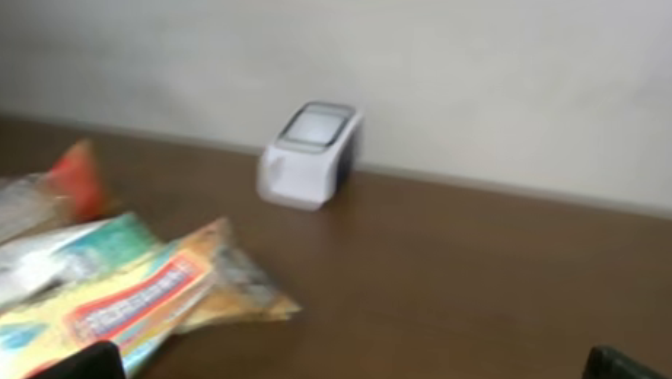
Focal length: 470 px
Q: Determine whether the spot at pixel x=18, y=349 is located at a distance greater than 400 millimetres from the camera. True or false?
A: False
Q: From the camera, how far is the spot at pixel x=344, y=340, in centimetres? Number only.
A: 36.0
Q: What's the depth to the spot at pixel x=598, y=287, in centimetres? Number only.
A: 41.4
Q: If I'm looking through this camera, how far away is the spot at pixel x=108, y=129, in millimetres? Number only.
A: 810
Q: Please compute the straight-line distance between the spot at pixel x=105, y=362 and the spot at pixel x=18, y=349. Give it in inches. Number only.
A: 10.6
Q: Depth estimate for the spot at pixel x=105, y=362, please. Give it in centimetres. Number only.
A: 8.9
